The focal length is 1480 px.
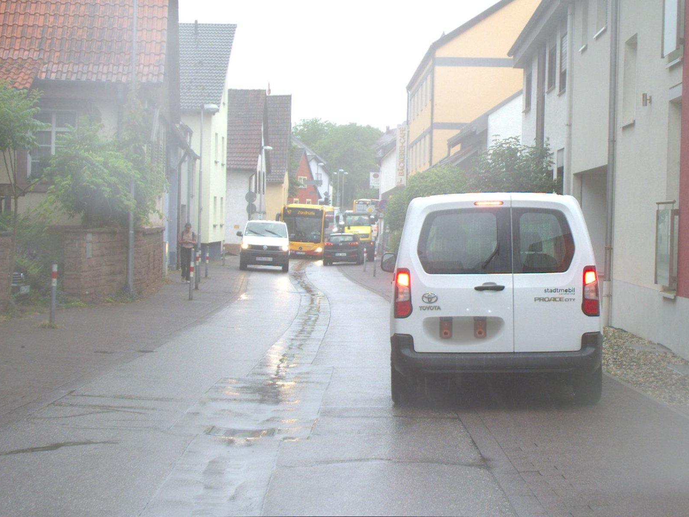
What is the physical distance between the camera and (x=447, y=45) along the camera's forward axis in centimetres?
6363

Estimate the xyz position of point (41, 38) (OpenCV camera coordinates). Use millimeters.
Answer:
(-6089, -4387, 29626)

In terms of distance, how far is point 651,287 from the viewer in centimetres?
2071

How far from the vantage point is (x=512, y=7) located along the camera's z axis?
208 feet

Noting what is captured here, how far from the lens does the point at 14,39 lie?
29570 millimetres

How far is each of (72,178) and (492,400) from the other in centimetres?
1642

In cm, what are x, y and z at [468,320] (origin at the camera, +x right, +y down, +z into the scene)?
(100, 50, 1192)

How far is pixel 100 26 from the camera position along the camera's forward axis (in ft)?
98.2

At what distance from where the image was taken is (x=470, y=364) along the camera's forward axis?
11.8m

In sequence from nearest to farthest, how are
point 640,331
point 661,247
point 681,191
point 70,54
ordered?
point 681,191 → point 661,247 → point 640,331 → point 70,54

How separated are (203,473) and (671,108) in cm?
1201

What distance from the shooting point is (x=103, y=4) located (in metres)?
30.4

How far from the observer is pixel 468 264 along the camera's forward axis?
471 inches

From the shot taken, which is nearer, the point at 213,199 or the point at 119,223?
the point at 119,223

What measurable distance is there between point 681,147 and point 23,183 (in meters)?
13.8

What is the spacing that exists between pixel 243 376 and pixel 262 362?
5.35 ft

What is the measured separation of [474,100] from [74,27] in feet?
117

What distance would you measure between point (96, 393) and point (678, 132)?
9.19 meters

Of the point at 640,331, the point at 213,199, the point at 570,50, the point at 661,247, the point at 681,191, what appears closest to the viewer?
the point at 681,191

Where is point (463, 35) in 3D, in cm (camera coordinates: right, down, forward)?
(513, -952, 6356)

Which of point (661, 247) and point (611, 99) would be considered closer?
point (661, 247)

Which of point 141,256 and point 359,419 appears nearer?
point 359,419

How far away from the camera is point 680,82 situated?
18730mm
